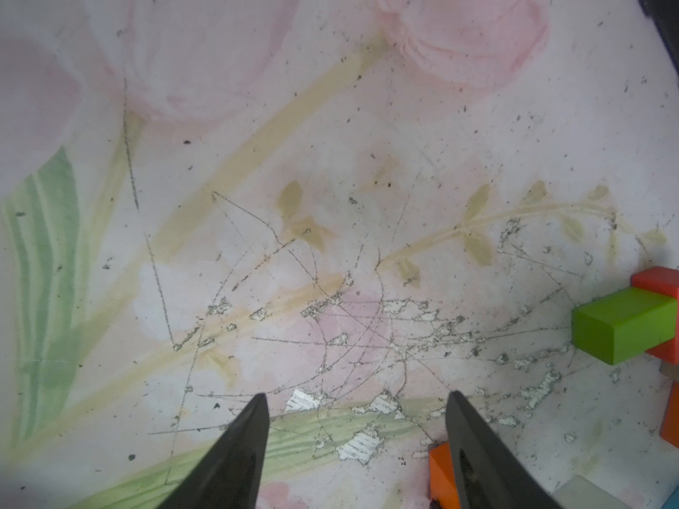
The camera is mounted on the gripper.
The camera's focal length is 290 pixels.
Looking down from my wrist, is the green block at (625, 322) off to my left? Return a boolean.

false

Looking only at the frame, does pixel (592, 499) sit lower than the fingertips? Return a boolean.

true

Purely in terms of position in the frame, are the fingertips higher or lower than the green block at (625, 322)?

lower

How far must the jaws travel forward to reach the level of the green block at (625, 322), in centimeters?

8.6 centimeters

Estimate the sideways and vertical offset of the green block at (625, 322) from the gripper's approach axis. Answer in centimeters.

right by 17.8 centimeters; down by 3.9 centimeters

